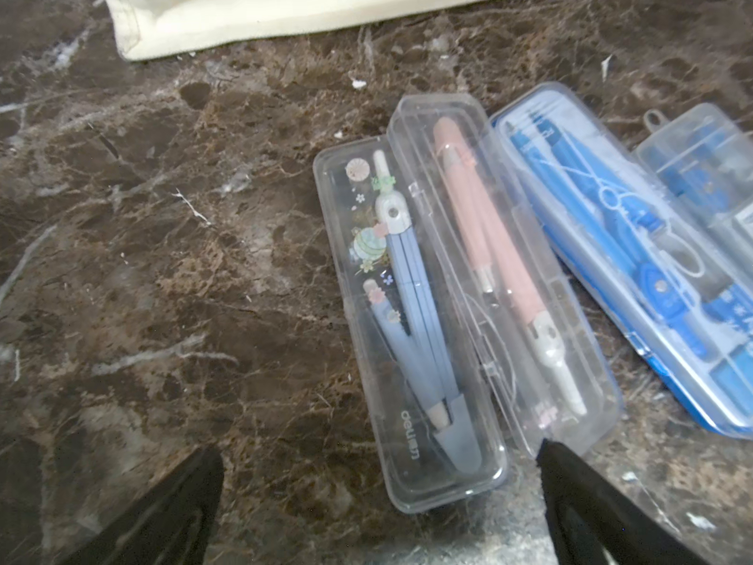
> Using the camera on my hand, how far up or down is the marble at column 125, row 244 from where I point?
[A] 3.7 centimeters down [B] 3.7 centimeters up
B
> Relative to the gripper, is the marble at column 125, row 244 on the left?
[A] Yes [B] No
A
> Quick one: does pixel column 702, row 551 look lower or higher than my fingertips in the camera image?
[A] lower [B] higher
A
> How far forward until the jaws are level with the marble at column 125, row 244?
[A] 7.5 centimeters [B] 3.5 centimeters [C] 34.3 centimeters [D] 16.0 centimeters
A
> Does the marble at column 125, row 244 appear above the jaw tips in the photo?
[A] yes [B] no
A
